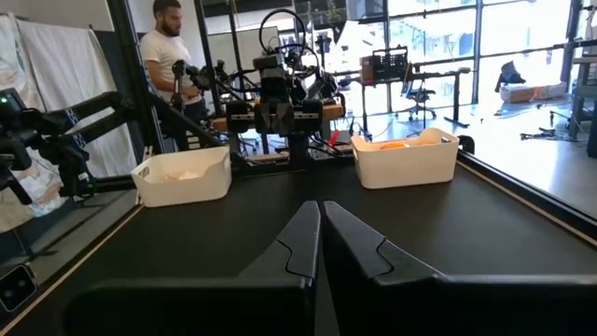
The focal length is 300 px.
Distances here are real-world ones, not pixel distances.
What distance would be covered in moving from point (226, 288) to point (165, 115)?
808 millimetres

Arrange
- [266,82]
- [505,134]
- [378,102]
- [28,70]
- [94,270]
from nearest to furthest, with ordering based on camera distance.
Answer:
[94,270] < [266,82] < [28,70] < [505,134] < [378,102]

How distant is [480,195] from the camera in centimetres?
52.2

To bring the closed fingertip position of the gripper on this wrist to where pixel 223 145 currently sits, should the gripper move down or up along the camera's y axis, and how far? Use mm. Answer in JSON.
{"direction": "up", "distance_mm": 77}

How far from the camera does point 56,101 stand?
2495mm

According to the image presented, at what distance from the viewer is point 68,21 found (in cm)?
273.8

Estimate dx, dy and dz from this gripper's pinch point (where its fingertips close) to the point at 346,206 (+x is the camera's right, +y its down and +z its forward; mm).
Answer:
(76, 50, 438)

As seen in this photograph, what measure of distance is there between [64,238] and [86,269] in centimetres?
273.1

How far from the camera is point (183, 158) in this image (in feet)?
2.405

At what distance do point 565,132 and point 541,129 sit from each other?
18.8 cm

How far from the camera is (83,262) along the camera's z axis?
47.7 cm

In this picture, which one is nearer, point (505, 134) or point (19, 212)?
point (19, 212)

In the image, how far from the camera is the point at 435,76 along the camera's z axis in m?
3.684

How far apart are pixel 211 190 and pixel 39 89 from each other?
2621 mm

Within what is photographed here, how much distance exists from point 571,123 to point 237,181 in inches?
133.90

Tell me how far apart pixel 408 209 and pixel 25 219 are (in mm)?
2995

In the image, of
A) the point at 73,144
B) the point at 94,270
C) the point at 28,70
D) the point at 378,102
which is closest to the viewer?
the point at 94,270

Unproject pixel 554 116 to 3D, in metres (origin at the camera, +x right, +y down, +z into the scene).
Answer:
(2.792, -0.569, 3.285)

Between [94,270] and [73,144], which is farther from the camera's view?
[73,144]

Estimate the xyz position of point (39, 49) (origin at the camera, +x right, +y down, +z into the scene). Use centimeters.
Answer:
(-205.8, -94.2, 239.9)

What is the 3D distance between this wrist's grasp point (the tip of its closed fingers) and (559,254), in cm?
39.6

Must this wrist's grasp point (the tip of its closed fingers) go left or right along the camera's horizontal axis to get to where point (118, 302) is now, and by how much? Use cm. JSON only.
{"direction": "left", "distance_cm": 3.1}

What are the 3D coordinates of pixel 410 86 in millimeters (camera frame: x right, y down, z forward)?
(1379, -1006, 3724)

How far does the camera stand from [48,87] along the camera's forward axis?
8.005ft

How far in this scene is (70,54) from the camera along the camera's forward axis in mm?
2637

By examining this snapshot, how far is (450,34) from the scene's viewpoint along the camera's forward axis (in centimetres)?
376.2

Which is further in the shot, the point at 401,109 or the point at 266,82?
the point at 401,109
